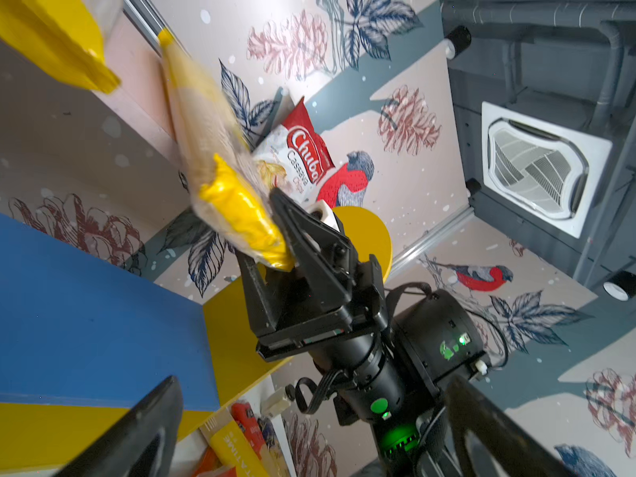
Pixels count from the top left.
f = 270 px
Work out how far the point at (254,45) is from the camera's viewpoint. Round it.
About 0.50 m from the camera.
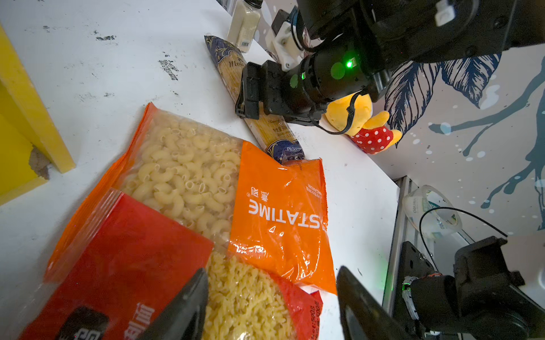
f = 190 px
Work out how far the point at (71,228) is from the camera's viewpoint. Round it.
About 0.15 m from the camera.
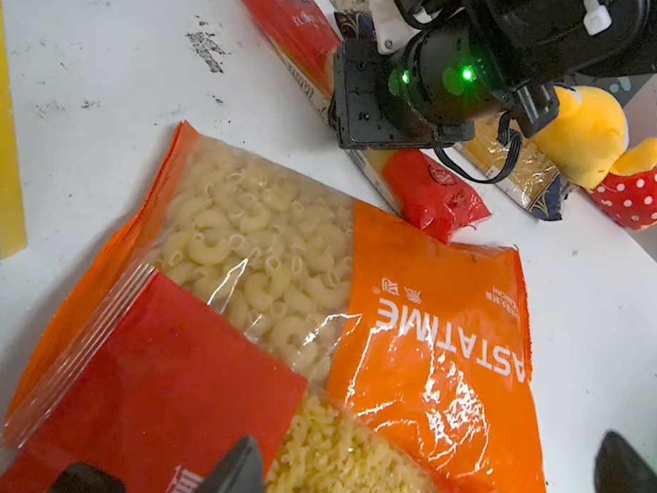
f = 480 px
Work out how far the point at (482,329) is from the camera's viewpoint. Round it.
About 0.30 m from the camera.
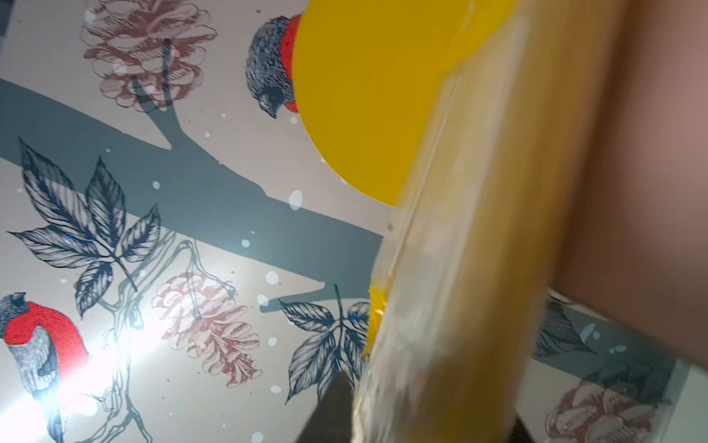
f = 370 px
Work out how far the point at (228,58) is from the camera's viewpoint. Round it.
About 0.49 m from the camera.
